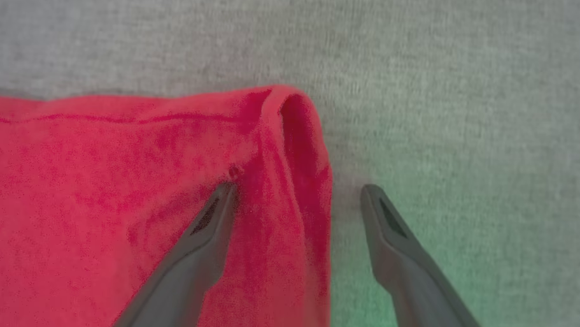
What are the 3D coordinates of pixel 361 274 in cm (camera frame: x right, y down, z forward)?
(2.5, 3.8, 11.3)

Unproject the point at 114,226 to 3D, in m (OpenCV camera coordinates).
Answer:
(-0.057, 0.020, 0.104)

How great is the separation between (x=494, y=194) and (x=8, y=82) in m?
0.18

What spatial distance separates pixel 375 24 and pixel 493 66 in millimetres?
48

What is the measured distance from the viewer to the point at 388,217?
0.09m

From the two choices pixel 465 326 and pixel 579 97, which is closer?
pixel 465 326

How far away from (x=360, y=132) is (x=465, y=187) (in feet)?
0.14

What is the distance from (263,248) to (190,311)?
0.110 ft

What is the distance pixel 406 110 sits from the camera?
0.12 meters

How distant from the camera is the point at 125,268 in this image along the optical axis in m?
0.10

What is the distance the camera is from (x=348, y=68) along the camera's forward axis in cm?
11.6

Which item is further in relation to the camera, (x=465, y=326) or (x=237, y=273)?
(x=237, y=273)

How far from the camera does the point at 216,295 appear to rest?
0.11m

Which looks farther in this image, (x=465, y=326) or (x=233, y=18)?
(x=233, y=18)

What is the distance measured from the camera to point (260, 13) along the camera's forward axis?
0.12 meters

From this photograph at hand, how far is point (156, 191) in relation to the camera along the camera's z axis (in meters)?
0.10

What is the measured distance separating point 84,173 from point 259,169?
0.06m

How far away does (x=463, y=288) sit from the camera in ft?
0.38

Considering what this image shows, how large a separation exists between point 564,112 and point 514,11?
0.147ft

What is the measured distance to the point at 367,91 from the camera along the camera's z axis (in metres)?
0.12

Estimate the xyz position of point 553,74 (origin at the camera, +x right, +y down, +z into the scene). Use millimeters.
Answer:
(104, -35, 119)
